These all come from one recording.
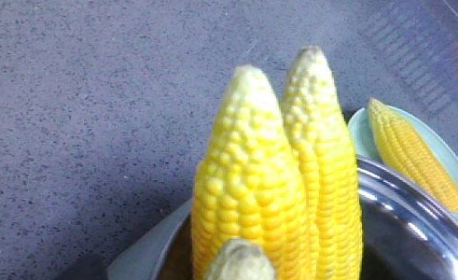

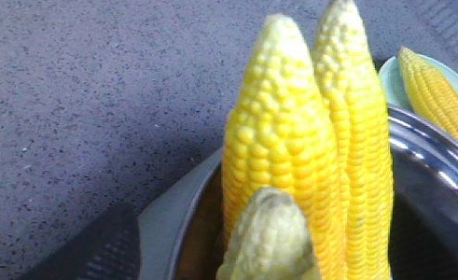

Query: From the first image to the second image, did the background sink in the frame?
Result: No
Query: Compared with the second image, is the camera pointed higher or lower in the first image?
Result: Higher
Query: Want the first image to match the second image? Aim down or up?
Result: Down
